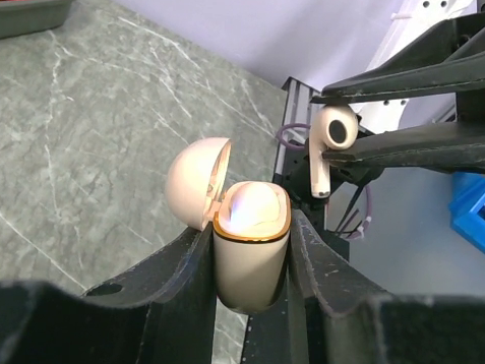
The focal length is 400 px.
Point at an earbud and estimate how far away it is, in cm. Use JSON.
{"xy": [332, 131], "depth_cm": 12.1}
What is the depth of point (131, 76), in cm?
56.4
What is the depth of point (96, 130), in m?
0.472
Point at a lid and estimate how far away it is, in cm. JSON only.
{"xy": [197, 172], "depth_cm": 10.9}
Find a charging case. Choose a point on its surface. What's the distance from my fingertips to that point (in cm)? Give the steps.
Where the fingertips would meet: pixel (256, 217), depth ~ 14.9 cm
Charging case: pixel (249, 253), depth ~ 10.7 cm
Ahead = object depth - fingertip depth = 10.7 - 14.9 = -4.2 cm
Right of the fingertips ~ 0.0 cm
Down from the fingertips ~ 0.5 cm
Distance = sqrt(ahead**2 + right**2 + down**2) = sqrt((-4.2)**2 + 0.0**2 + 0.5**2) = 4.2 cm
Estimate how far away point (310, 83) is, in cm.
77.3
